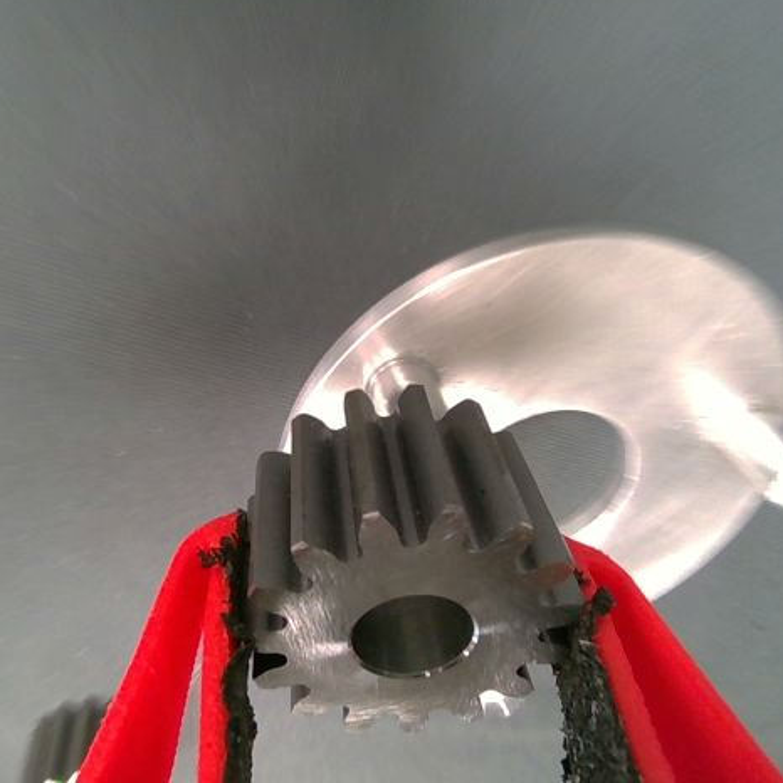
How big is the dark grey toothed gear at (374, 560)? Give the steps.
Physical size ≈ 3.6 cm
Opposite edges: (250, 573), (563, 542)
Apparent size = √((563 − 250)² + (573 − 542)²) = 315 px
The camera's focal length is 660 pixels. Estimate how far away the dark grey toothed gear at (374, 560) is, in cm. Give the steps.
Depth = focal length × physical size ÷ apparent size = 660 × 3.6 ÷ 315 = 7.5 cm
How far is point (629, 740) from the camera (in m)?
0.066
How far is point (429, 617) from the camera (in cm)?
8.4
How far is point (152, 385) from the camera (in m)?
0.142
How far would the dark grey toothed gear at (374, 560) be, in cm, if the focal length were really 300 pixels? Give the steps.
Depth = focal length × physical size ÷ apparent size = 300 × 3.6 ÷ 315 = 3.4 cm
